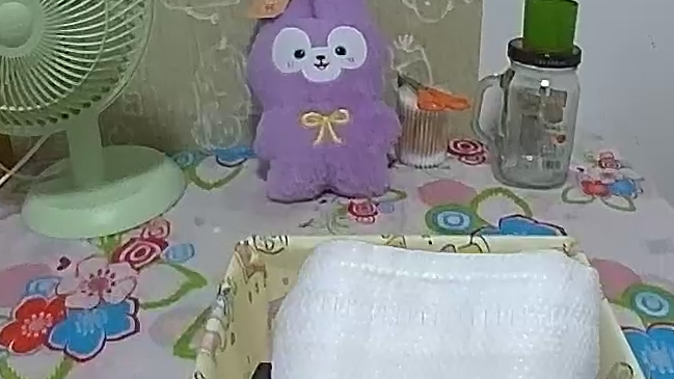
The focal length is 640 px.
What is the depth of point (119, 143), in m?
0.667
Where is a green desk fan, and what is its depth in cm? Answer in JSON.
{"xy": [41, 52], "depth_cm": 39.8}
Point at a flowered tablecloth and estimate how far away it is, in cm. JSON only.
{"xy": [81, 320], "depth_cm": 41.6}
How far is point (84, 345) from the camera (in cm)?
39.2
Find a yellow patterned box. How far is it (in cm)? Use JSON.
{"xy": [219, 359], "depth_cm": 27.1}
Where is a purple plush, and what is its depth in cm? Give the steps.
Pixel: (319, 102)
Edge pixels: (252, 98), (387, 86)
Size in the image = √((387 - 252)² + (98 - 86)²) = 136 px
Physical size ≈ 12.8 cm
Distance from the camera = focal length · physical size / size in the image = 640 · 12.8 / 136 = 60.2 cm
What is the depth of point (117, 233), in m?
0.524
